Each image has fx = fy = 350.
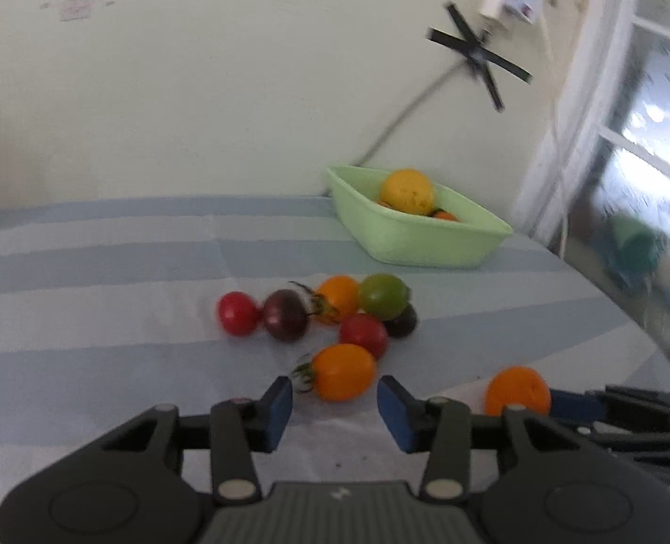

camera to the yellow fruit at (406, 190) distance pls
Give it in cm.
Around 38.6 cm.
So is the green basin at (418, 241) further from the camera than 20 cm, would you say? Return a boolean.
True
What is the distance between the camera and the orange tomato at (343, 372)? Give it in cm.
Around 15.8 cm.
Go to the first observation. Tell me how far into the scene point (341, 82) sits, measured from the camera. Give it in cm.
Around 37.7 cm.
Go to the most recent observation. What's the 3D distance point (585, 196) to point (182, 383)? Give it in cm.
Around 72.3 cm.
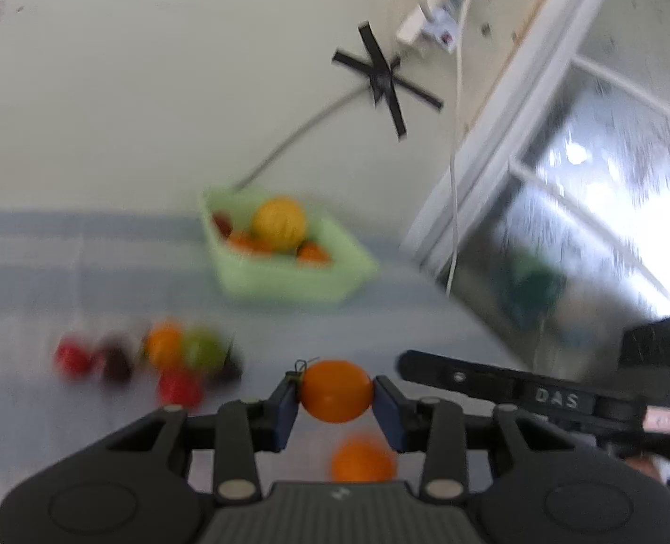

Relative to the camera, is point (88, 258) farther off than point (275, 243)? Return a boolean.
False
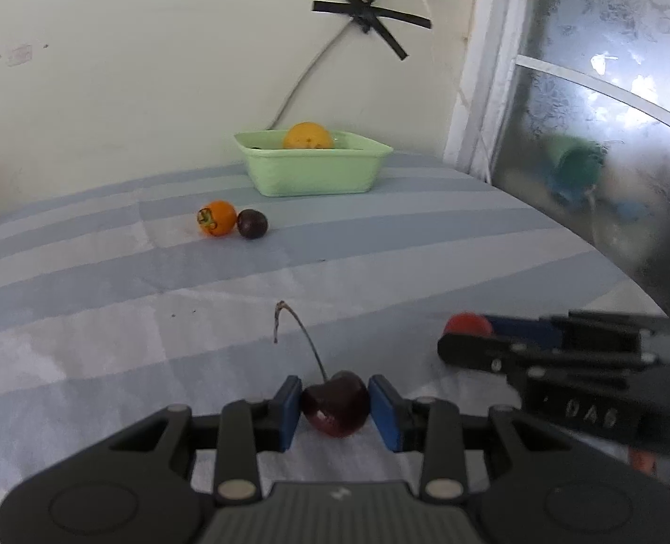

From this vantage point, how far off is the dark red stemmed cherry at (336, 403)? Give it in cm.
Around 13.1 cm.
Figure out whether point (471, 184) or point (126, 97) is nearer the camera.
Point (126, 97).
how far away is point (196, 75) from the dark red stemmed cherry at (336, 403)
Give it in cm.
Around 46.3 cm.
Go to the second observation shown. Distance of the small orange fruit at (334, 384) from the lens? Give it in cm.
Around 13.2 cm.
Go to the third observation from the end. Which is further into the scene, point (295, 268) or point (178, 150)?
Point (178, 150).
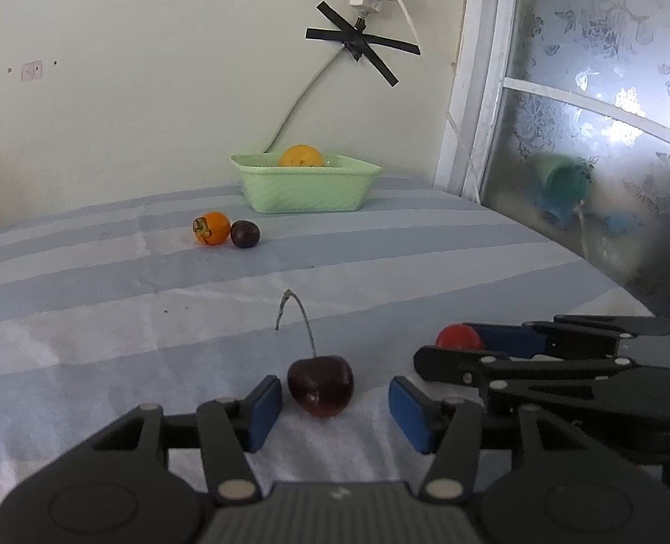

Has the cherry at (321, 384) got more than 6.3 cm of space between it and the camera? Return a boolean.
True
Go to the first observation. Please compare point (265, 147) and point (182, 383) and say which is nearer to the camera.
Point (182, 383).
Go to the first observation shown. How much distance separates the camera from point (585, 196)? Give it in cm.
Around 55.2 cm.
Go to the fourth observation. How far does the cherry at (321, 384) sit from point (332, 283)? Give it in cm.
Around 12.0 cm.
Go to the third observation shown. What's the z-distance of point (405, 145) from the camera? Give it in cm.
Around 64.4 cm.
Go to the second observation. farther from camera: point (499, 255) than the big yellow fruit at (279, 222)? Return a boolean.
True
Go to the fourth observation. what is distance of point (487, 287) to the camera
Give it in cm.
Around 28.4 cm.
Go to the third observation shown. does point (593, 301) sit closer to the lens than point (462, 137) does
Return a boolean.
True
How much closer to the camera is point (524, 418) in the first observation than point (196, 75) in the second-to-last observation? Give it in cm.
32.3 cm.
